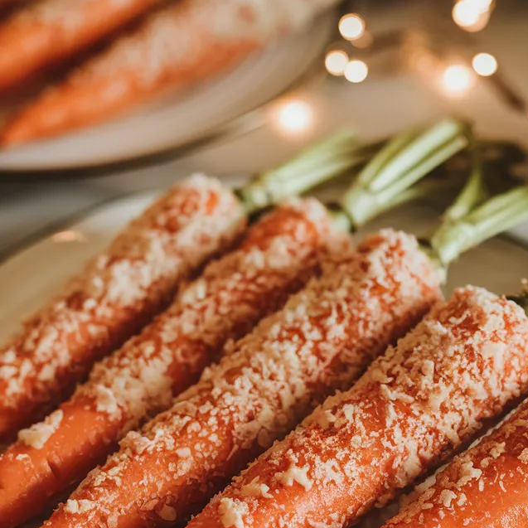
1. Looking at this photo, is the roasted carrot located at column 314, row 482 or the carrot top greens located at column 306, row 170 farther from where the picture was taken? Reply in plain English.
It's the carrot top greens.
